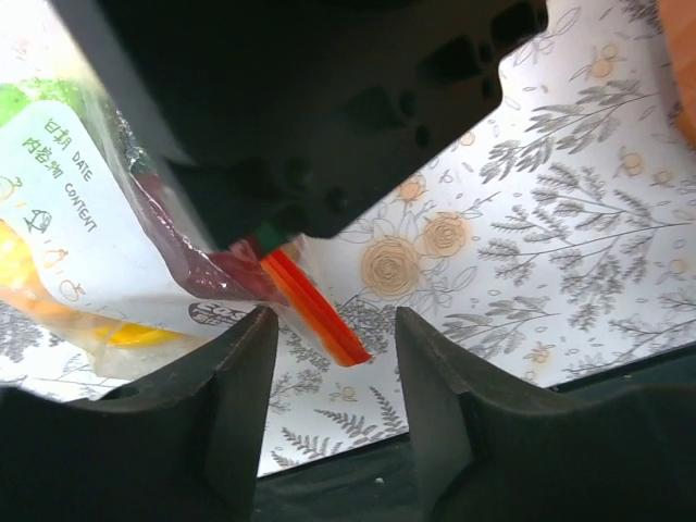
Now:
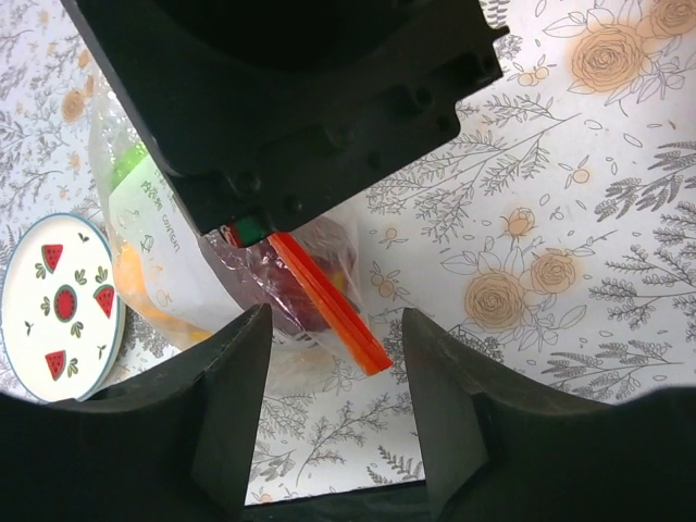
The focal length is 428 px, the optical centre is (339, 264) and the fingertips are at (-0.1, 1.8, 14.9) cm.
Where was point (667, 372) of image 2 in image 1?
[547, 323]
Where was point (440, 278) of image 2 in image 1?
[337, 249]
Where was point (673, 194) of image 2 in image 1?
[547, 155]
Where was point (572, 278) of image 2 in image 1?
[462, 241]
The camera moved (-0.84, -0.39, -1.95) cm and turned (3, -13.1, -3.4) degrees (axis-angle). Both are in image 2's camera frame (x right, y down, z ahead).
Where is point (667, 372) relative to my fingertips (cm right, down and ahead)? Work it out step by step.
Match in image 1: (547, 323)
Lens distortion: small, but the parallax is too slight for a reliable depth
Depth by eye ~ 25.0 cm
Right of the camera ~ 19.5 cm
Down from the camera ~ 6.4 cm
From the fingertips = (right, down, depth) - fingertips = (19.5, 6.4, 25.0) - (-0.1, 1.8, 14.9) = (19.6, 4.6, 10.1) cm
Between the fingers? no
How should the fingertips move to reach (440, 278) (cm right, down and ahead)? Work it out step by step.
Match in image 1: (337, 249)
Lens distortion: small
With the camera's turn undone = (337, 249) rotated by (-3, 13.1, 3.4) degrees = (437, 274)
Disparity in y = 274 - 278 = -4 px, too small to triangulate
Depth by eye ~ 30.8 cm
Right of the camera = (x - centre x) * depth / focal length = (440 - 339) * 30.8 / 428 = 7.3 cm
Down from the camera = (y - centre y) * depth / focal length = (278 - 264) * 30.8 / 428 = 1.0 cm
From the fingertips = (right, down, depth) - fingertips = (7.3, 1.0, 30.8) - (-0.1, 1.8, 14.9) = (7.4, -0.8, 15.9) cm
Between the fingers? no
